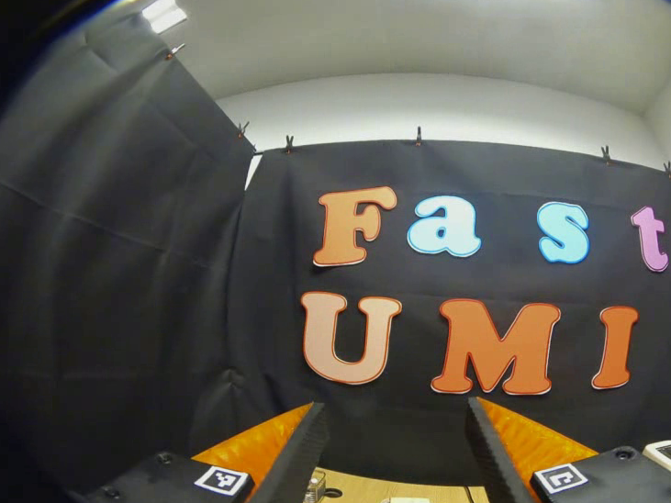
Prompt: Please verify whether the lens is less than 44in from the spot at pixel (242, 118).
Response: no

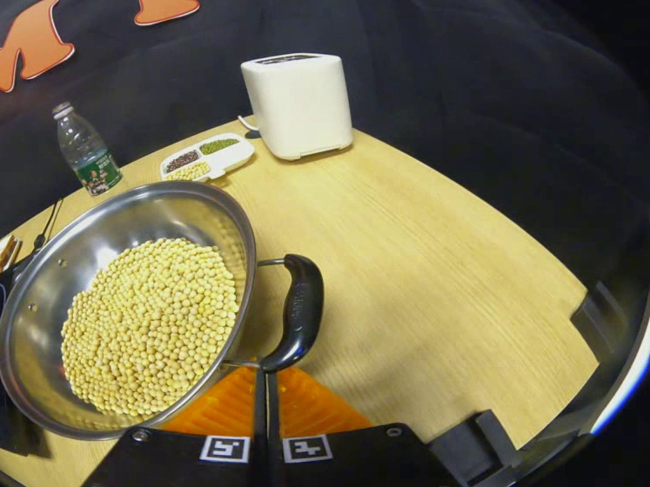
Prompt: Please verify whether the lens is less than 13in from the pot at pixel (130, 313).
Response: yes

